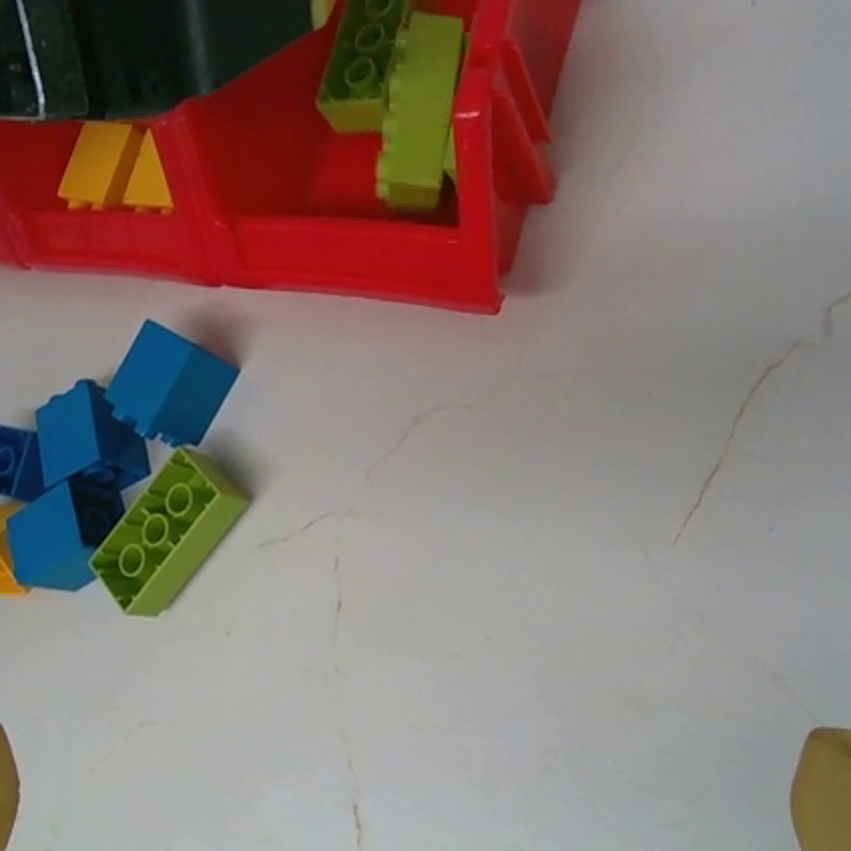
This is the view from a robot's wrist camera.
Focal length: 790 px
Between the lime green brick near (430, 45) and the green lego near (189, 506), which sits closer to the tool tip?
green lego
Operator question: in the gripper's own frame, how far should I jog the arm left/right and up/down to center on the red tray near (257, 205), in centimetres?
5.7 left, 3.0 up
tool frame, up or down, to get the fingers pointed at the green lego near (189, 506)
down
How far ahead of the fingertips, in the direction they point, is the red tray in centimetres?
25.6
